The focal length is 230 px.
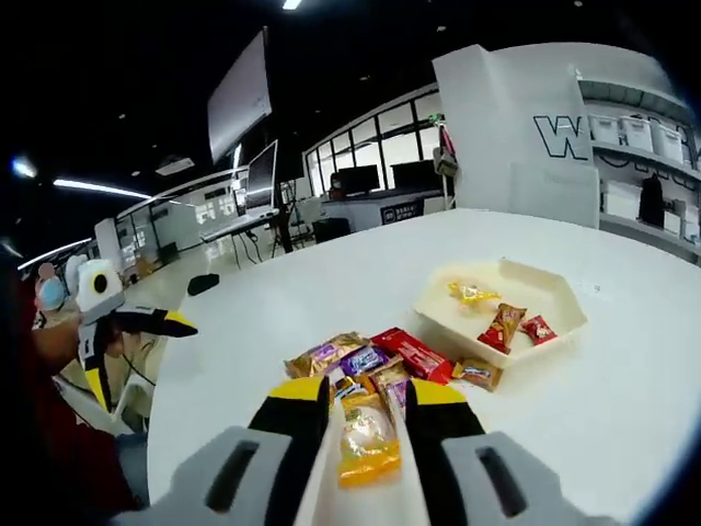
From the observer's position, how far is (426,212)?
2.279 metres

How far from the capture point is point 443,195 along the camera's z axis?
7.884ft

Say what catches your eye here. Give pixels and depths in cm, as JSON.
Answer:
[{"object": "cream tray", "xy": [553, 296], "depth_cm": 23.2}, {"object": "yellow-orange packet", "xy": [367, 444], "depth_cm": 12.3}]

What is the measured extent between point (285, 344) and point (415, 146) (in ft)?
12.271

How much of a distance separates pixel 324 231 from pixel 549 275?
2.488m

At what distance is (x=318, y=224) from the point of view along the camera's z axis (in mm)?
2656

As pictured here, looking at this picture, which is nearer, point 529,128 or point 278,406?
point 278,406

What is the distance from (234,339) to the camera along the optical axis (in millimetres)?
276

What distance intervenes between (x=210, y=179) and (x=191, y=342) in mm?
6531

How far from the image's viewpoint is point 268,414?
64 millimetres

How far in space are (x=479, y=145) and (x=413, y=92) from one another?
69.36 inches

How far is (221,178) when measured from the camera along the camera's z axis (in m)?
5.020

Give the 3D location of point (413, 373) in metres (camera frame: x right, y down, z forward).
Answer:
(0.044, 0.088, 0.187)

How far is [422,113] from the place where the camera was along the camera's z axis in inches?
111.52

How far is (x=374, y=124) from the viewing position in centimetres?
372.2

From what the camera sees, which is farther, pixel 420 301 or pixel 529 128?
pixel 529 128

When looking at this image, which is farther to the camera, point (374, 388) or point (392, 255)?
point (392, 255)

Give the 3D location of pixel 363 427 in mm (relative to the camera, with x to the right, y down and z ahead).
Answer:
(-1, 107, 134)
